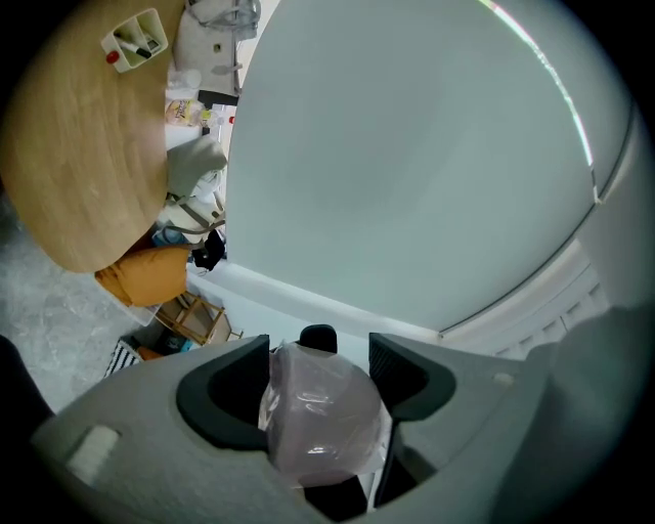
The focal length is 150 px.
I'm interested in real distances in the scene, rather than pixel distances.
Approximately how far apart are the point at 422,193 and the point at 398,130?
25.6cm

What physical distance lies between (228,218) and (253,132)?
1.486 ft

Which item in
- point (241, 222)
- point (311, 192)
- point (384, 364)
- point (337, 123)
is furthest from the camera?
point (241, 222)

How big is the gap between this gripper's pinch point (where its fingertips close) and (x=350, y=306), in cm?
106.6

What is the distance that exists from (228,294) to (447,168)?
1313 millimetres

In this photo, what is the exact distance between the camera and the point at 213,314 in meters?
1.139

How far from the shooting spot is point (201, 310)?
104.5cm

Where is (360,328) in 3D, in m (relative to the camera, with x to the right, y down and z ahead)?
(0.248, 0.489, 1.063)

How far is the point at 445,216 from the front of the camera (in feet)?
1.858

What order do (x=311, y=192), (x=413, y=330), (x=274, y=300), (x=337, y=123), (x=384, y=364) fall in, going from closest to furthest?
(x=384, y=364) → (x=337, y=123) → (x=311, y=192) → (x=274, y=300) → (x=413, y=330)

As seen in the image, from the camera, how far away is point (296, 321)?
985 mm

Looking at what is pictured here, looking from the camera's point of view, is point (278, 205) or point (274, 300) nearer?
point (278, 205)

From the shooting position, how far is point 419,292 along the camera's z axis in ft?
3.017

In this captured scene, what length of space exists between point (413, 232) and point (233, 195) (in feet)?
2.824

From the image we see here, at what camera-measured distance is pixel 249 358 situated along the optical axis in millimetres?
63

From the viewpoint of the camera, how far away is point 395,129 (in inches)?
15.70

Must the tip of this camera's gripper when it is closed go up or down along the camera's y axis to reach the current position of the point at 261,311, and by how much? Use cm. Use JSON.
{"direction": "down", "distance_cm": 28.7}

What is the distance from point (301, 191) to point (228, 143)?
0.387 metres

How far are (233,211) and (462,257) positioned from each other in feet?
4.044

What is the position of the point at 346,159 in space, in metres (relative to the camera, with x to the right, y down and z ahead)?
(0.071, -0.369, 0.495)

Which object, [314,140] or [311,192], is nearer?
[314,140]

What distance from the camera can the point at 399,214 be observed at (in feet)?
1.982

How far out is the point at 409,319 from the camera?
3.844 feet

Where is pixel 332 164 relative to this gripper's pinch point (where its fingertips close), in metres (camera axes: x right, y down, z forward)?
(0.011, -0.412, 0.405)

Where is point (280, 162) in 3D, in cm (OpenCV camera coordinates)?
(-17.7, -38.4, 52.4)

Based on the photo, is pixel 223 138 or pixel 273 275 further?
pixel 273 275

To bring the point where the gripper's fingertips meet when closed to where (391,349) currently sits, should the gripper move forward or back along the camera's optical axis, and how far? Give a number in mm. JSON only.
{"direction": "back", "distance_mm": 43}
